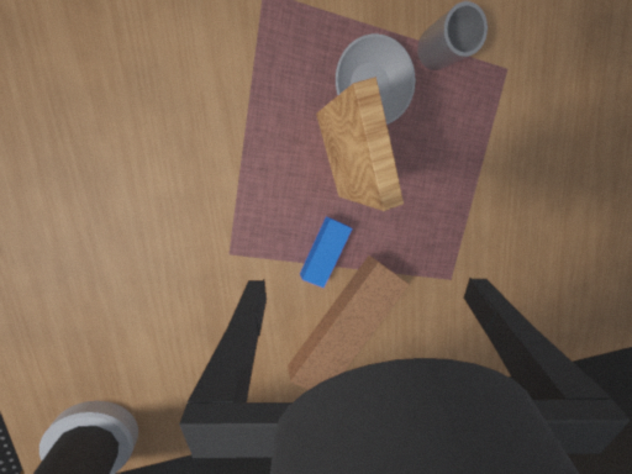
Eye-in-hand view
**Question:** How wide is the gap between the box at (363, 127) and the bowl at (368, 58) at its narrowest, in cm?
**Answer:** 0.5

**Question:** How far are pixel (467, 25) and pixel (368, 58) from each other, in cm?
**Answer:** 10.2

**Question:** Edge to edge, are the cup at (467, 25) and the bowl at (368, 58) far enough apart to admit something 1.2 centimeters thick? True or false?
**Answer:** true

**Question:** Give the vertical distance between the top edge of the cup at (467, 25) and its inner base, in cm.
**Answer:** 4.8

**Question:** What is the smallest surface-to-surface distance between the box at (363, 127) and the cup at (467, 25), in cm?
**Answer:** 11.3

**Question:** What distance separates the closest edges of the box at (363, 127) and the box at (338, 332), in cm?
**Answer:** 7.9

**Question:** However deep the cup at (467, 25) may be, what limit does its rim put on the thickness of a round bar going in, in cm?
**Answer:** 3.9

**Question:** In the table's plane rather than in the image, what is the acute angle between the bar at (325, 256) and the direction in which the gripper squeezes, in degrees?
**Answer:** 64

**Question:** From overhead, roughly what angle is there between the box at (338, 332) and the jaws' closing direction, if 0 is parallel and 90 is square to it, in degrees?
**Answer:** 53

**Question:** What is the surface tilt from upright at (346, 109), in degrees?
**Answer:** 0

